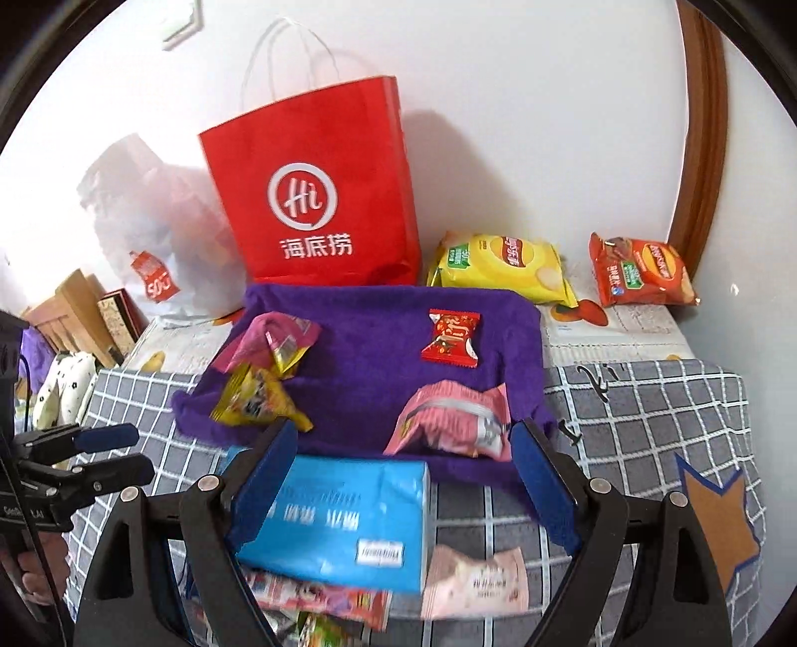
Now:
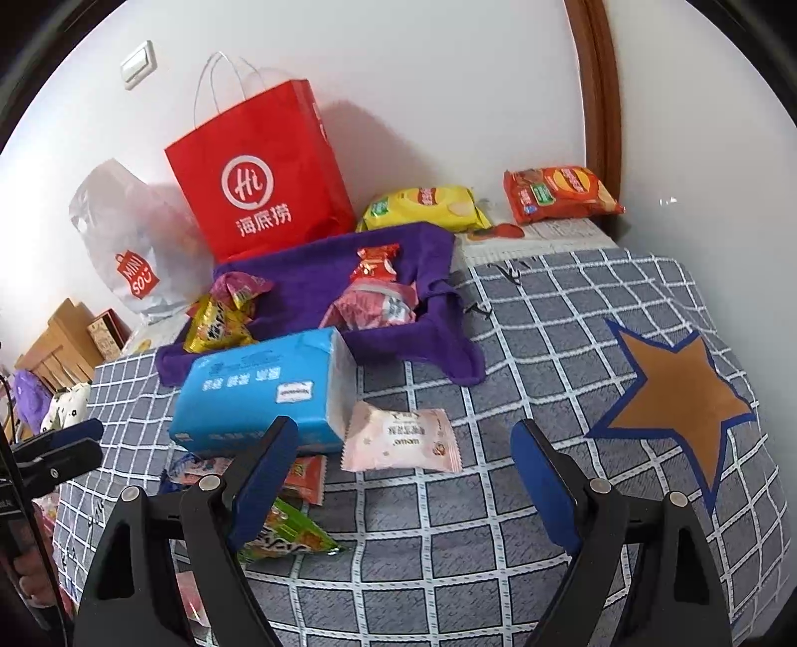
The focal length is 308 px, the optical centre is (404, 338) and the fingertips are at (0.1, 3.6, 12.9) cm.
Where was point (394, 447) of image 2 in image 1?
[477, 600]
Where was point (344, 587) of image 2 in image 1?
out of view
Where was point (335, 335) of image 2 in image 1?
[426, 475]
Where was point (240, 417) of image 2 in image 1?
[307, 564]
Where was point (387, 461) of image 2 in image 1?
[467, 612]
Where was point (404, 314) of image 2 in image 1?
[499, 443]
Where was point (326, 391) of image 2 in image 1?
[420, 559]
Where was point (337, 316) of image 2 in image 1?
[420, 432]
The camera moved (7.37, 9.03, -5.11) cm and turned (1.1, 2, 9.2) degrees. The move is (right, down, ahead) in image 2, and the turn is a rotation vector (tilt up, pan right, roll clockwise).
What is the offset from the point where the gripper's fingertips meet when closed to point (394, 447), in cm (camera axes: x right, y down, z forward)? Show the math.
Same point in image 1: (477, 600)
Lens distortion: too large to triangulate
Depth by eye ≈ 18.9 cm
Right of the camera ≈ -0.6 cm
Down from the camera ≈ 7.0 cm
From the fingertips = (right, down, depth) - fingertips = (-0.6, 7.0, 18.9) - (0.1, 3.6, 12.9) = (-0.7, 3.4, 6.0) cm
Would the fingertips close on that exact spot? no
